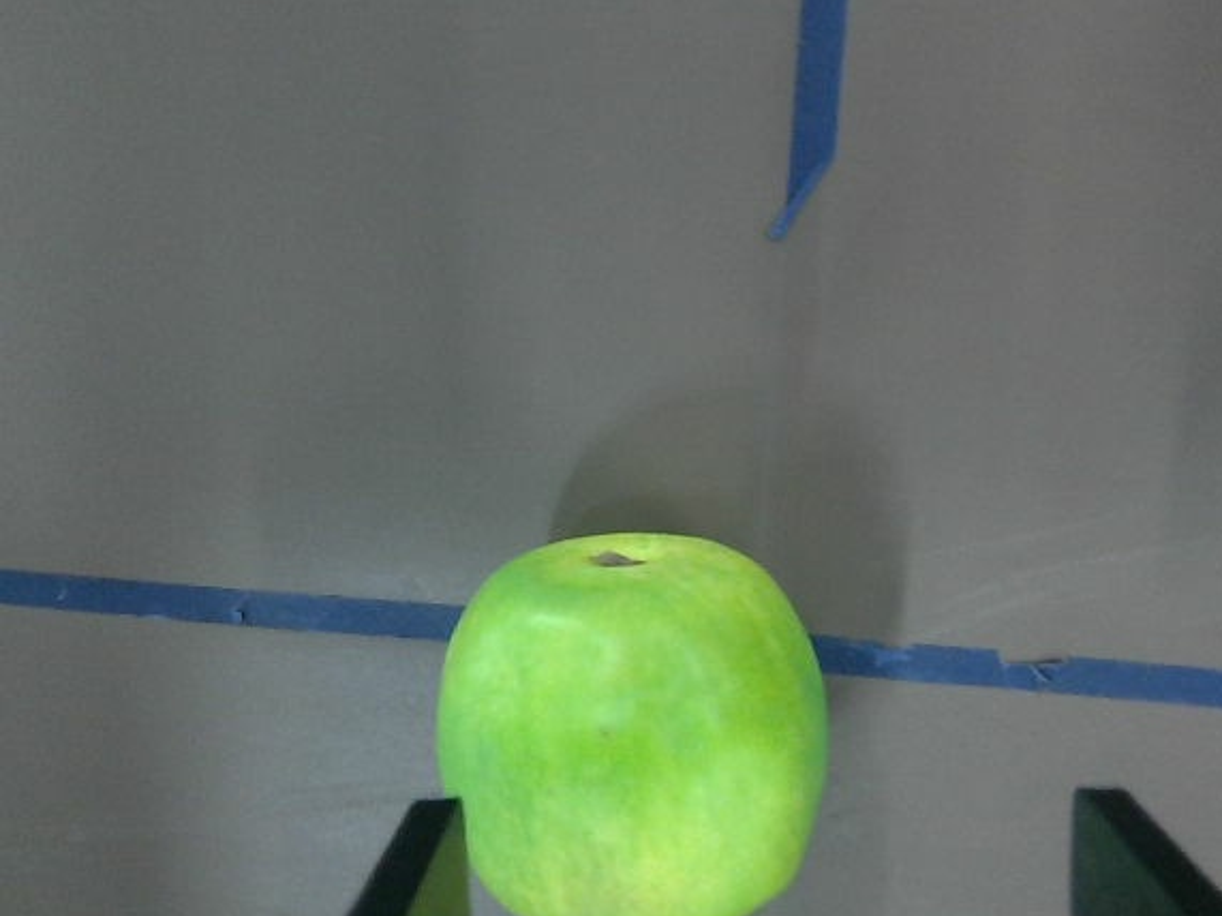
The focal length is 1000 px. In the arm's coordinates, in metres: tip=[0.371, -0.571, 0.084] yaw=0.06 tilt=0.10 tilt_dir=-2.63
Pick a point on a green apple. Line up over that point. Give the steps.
Green apple: at (634, 709)
Where the gripper would land: (764, 762)
Error right in the picture ≈ -0.022 m
Error up in the picture ≈ 0.011 m
Picture right, in the arm's axes = (cos(yaw), sin(yaw)) = (cos(0.06), sin(0.06)) = (0.998, 0.060)
Picture up, in the arm's axes = (-sin(yaw), cos(yaw)) = (-0.060, 0.998)
Move = error right × picture right + error up × picture up = -0.022 × (0.998, 0.060) + 0.011 × (-0.060, 0.998) = (-0.023, 0.010) m
New position = tip + move = (0.371, -0.571) + (-0.023, 0.010) = (0.348, -0.561) m
Distance to move = √((-0.023)² + 0.010²) = 0.025 m
Lined up to begin with (within 0.02 m)? 0.025 ≥ 0.02, so no
